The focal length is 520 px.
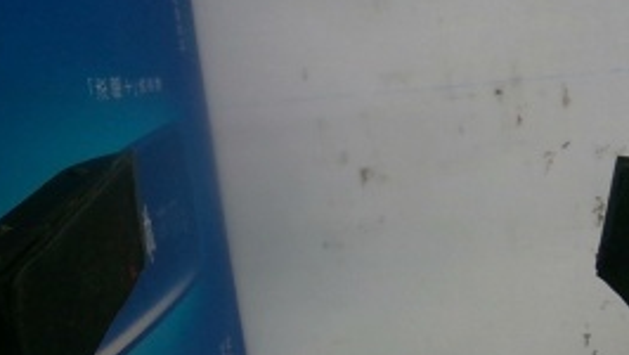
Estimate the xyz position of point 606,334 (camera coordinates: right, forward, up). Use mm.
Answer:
(152, 270, -81)

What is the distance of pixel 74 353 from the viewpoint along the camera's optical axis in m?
0.07

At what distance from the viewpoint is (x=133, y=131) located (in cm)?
17.4

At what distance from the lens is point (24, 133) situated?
0.12m

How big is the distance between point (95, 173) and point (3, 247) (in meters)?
0.02

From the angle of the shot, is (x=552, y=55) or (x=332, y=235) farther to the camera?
(x=332, y=235)

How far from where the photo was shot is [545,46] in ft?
0.79

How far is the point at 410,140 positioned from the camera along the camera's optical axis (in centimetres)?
25.5

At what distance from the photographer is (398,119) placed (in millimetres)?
253

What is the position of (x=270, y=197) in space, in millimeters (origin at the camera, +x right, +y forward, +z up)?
(-23, 268, -10)

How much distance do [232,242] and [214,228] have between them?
0.085 feet

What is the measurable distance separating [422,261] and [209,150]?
123mm

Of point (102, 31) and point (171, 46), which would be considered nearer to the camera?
point (102, 31)

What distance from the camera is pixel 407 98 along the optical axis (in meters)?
0.25

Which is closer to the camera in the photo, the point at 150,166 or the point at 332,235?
the point at 150,166

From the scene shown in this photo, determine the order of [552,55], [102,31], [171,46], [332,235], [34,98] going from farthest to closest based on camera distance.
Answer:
[332,235]
[552,55]
[171,46]
[102,31]
[34,98]

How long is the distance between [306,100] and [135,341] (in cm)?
13.7

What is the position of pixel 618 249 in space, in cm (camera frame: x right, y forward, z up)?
(5.4, 9.1, -1.3)

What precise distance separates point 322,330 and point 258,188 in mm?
85

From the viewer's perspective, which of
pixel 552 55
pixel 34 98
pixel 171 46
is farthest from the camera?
pixel 552 55

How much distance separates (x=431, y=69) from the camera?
0.25 metres

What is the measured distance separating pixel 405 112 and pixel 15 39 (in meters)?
0.18

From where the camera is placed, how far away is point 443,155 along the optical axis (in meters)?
0.26
